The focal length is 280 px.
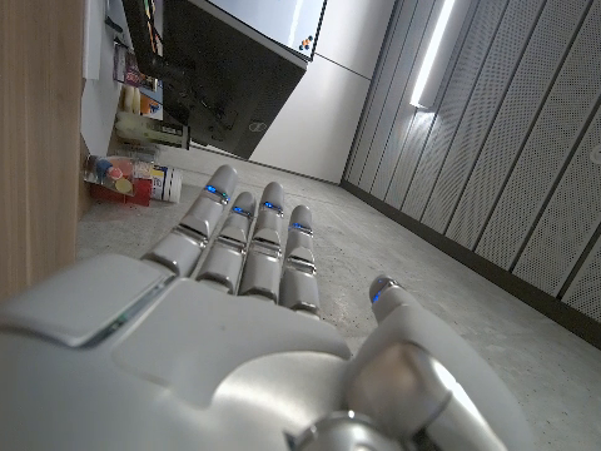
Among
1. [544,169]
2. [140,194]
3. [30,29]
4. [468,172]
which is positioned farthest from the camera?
[468,172]

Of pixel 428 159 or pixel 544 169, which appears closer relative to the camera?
pixel 544 169

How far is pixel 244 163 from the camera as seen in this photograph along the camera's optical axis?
7.173 ft

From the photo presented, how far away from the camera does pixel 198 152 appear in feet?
6.576

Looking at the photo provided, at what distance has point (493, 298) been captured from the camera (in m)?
1.066

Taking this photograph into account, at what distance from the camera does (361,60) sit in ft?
7.506

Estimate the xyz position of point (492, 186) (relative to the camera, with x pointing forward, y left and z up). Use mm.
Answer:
(1335, -953, 180)

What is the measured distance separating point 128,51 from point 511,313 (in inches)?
58.12

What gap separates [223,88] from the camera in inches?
34.67

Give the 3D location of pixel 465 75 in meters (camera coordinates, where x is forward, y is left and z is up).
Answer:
(1.552, -0.938, 0.784)

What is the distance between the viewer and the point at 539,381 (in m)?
0.636

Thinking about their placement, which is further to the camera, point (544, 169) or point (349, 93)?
point (349, 93)

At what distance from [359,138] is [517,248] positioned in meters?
1.534

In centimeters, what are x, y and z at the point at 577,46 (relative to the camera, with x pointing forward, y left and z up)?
(109.6, -113.2, 67.2)

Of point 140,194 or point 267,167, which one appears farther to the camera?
point 267,167

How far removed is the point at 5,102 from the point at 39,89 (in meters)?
0.067

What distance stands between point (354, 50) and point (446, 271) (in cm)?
182.3

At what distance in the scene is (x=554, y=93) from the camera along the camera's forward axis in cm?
114.9

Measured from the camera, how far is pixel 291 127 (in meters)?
2.313

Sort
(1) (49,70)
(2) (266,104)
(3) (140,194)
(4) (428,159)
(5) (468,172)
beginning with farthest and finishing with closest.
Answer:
1. (4) (428,159)
2. (5) (468,172)
3. (2) (266,104)
4. (3) (140,194)
5. (1) (49,70)

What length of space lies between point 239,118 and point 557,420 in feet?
3.672

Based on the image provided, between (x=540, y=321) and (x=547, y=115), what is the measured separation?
0.803 m

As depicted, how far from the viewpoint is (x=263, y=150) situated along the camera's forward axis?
2.312m
